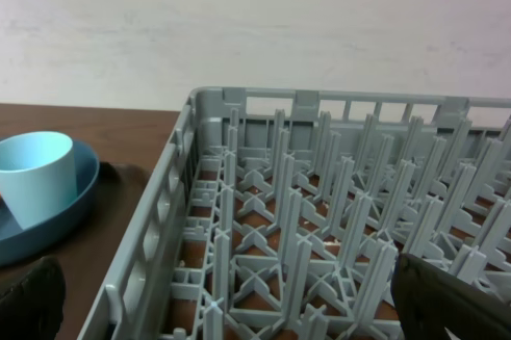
left or right from the jaws to the pegged grey rack @ column 291, row 197 = right
TCP to the pegged grey rack @ column 291, row 197 along tool axis (centimeters) = 15.7
forward reach from the gripper tips to the light blue cup @ column 44, row 178 (centimeters) = 18.6
the light blue cup @ column 44, row 178 horizontal side vs hand = left
